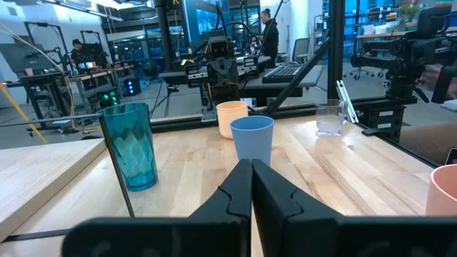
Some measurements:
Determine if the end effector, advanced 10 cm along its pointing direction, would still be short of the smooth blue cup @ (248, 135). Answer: yep
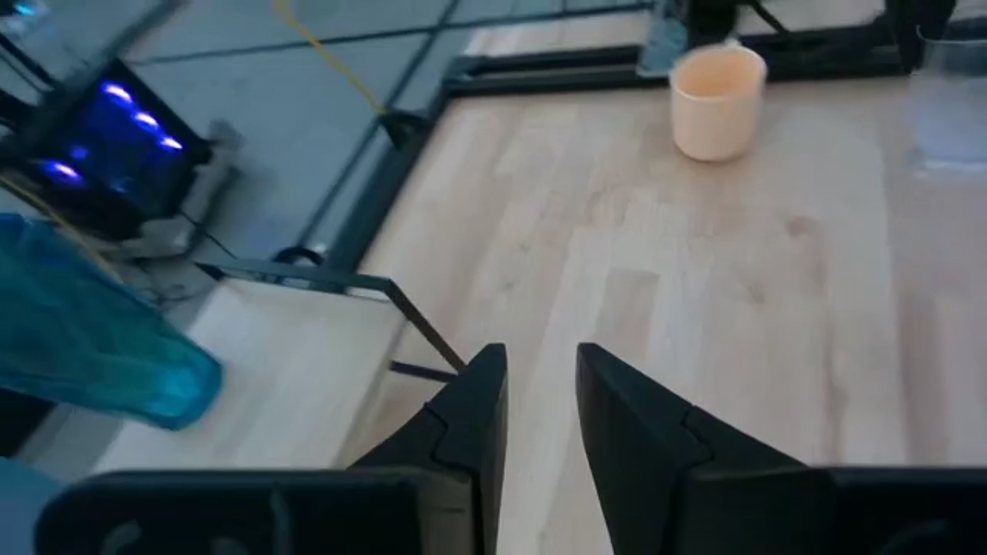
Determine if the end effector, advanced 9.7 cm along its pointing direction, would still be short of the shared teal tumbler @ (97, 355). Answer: yep
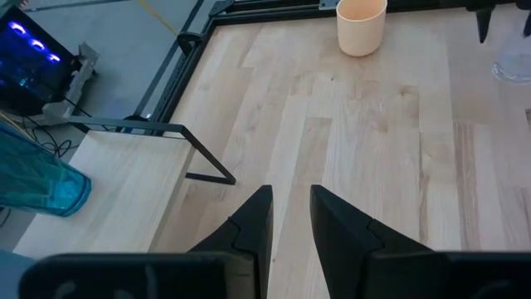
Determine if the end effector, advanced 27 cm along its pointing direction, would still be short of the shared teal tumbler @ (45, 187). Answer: nope
